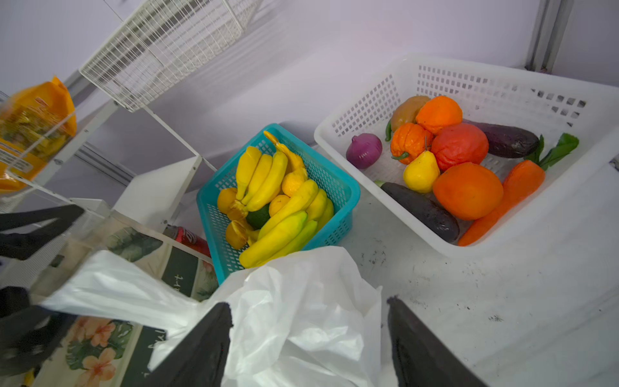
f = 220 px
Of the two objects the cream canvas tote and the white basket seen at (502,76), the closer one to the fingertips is the cream canvas tote.
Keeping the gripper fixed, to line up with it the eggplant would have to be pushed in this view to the left.
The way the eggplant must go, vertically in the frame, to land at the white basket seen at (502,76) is up.
